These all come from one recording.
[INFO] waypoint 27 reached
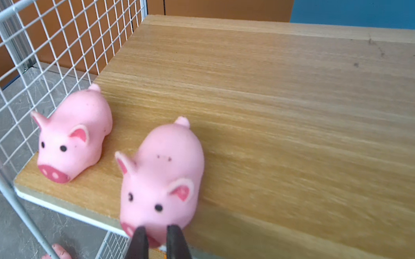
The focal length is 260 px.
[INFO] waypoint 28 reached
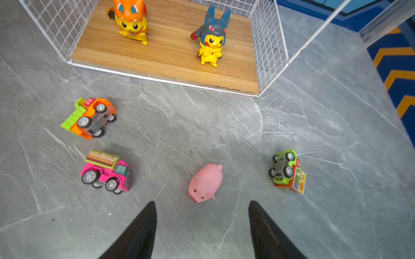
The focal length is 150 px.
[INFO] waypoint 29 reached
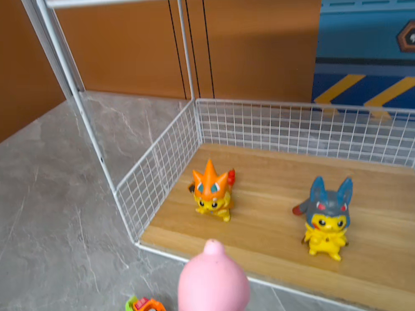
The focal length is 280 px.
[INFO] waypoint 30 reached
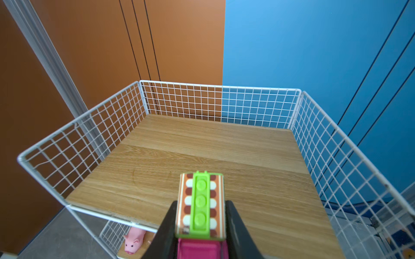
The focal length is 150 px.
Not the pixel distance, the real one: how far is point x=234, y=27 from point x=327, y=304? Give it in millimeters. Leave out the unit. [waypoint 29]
445

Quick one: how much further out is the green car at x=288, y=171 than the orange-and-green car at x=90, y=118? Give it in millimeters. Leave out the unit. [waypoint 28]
26

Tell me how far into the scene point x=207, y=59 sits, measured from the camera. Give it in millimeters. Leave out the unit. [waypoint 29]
585

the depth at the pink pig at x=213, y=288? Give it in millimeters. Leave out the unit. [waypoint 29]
87

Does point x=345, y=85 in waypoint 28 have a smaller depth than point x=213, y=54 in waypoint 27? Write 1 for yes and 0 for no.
0

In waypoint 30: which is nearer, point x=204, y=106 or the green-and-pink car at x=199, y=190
green-and-pink car at x=199, y=190

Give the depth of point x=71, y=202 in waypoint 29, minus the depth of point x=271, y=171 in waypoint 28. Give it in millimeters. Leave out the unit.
190

